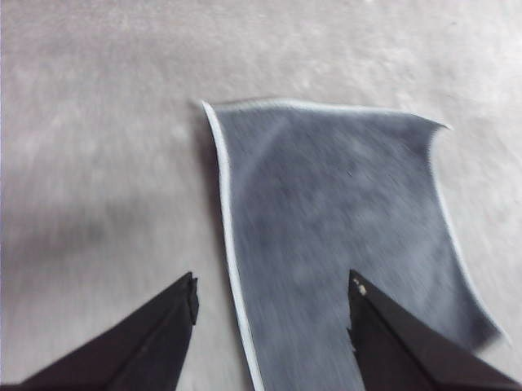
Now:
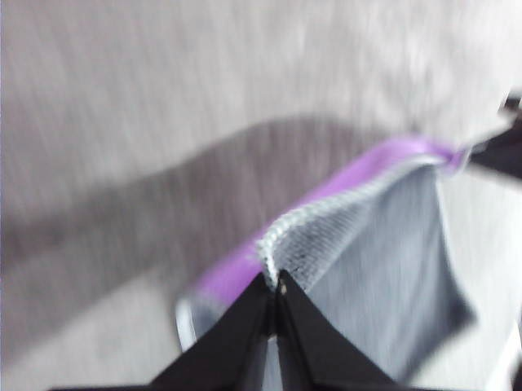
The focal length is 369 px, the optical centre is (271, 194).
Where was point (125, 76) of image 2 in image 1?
[196, 94]
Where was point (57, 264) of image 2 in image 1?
[153, 183]
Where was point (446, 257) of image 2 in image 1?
[461, 273]
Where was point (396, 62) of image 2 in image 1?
[389, 110]
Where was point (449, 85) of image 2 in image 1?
[446, 134]
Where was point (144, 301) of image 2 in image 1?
[199, 220]
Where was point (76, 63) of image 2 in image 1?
[172, 85]
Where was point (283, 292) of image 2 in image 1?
on the gripper
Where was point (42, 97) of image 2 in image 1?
[154, 98]
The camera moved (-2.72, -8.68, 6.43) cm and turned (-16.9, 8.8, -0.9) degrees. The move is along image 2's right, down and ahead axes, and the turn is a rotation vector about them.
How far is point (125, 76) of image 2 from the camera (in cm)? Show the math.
Same point in image 1: (196, 94)
Lens distortion: small
Corrected for the turn = (196, 94) rotated by (16.9, -8.8, 0.9) degrees = (121, -48)
Disparity in y = -48 - 76 = -124 px
Pixels from centre = -48 - 194 = -242 px
Depth = (focal length × move down - pixels from centre × move ahead) / disparity = (369 × (-8.68) - (-242) × 6.43) / (-124) = (-3202.92 - (-1556.06)) / (-124) = -1646.86 / (-124) = 13.3 cm
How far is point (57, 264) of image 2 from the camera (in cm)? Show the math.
Same point in image 1: (153, 183)
Lens distortion: small
Corrected for the turn = (153, 183) rotated by (16.9, -8.8, 0.9) degrees = (78, 62)
Disparity in y = 62 - 264 = -202 px
Pixels from centre = 62 - 194 = -132 px
Depth = (focal length × move down - pixels from centre × move ahead) / disparity = (369 × (-8.68) - (-132) × 6.43) / (-202) = (-3202.92 - (-848.76)) / (-202) = -2354.16 / (-202) = 11.7 cm
